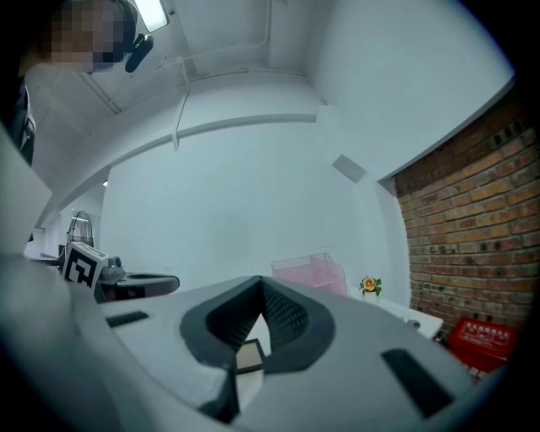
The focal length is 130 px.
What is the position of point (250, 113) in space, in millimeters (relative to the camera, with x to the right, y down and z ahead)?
(-130, -842, 871)

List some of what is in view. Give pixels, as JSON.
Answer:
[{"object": "pink see-through desk organizer", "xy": [310, 272]}]

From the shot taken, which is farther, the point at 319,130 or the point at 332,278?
the point at 319,130

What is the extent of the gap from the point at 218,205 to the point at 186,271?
1.549 feet

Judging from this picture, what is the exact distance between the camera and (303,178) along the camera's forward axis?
2.713 feet

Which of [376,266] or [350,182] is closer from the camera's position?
[376,266]

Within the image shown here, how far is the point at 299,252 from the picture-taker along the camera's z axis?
72.9 cm

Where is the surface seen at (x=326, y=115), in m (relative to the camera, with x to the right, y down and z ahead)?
(0.474, -0.790, 0.783)

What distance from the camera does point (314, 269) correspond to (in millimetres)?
632

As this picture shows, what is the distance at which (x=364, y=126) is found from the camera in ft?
2.030

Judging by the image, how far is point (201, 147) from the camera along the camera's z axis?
0.876m

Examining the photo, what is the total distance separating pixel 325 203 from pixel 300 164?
0.327 meters

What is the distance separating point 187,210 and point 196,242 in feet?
0.739

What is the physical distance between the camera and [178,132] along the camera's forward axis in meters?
0.848

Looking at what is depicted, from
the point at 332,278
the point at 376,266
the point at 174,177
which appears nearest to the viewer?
the point at 332,278

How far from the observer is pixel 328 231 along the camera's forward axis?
0.756 metres

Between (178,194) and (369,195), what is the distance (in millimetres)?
1318

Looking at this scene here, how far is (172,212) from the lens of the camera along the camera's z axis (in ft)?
2.542
